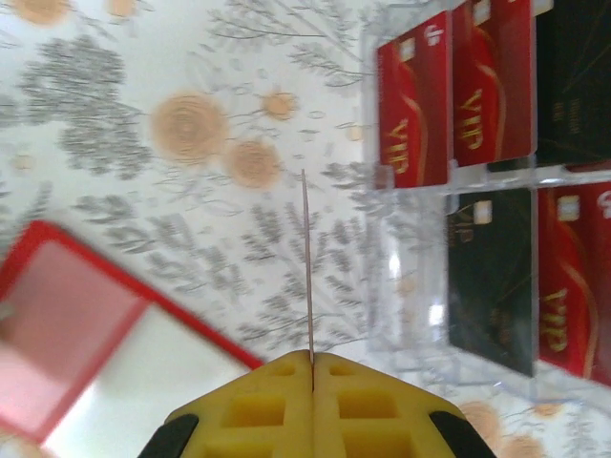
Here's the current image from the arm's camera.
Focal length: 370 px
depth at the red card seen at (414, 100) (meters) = 0.196
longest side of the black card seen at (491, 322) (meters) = 0.084
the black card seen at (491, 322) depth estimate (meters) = 0.184
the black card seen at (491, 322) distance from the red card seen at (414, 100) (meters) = 0.120
